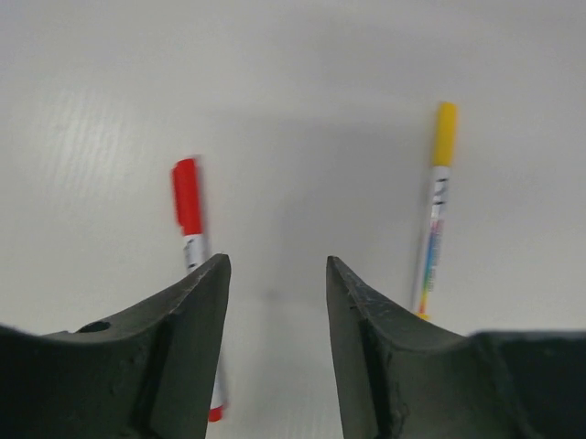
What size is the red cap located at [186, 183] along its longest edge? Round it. 4 cm
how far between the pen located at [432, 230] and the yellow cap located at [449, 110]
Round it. 8 cm
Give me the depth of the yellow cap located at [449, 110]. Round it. 23 cm
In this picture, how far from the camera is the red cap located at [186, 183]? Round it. 20 cm
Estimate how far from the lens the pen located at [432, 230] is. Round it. 22 cm
